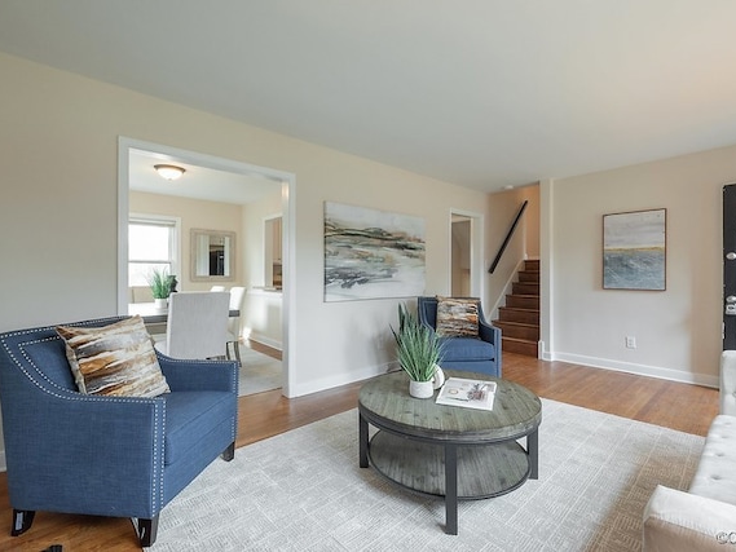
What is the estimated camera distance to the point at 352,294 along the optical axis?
377 centimetres

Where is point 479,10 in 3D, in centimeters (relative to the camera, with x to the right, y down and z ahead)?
(51, -122, 167)

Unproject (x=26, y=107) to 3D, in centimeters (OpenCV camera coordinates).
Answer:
(-197, -97, 219)

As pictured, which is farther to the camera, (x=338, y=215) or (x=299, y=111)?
(x=338, y=215)

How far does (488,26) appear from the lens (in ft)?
5.81

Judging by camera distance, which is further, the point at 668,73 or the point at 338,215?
the point at 338,215

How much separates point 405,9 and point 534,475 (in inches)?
94.0

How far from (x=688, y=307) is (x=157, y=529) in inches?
185

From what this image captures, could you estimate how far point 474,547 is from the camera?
1.46 metres

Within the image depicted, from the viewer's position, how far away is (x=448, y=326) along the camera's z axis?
12.1ft

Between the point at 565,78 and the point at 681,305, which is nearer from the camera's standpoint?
the point at 565,78

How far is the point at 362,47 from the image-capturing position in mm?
1961

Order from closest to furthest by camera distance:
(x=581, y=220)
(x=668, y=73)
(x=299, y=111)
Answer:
(x=668, y=73)
(x=299, y=111)
(x=581, y=220)

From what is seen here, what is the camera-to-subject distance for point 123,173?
248cm

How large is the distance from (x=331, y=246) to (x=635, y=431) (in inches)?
111

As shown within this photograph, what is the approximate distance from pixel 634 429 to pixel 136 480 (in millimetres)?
2977

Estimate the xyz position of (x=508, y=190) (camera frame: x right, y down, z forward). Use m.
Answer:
(2.11, -1.28, 5.40)

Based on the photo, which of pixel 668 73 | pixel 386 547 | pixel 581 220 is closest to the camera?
pixel 386 547

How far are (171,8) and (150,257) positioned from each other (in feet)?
15.6

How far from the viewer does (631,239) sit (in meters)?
3.97

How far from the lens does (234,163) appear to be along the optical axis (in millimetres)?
2971

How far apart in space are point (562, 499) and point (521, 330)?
11.9ft

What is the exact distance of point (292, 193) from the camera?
3.32 m
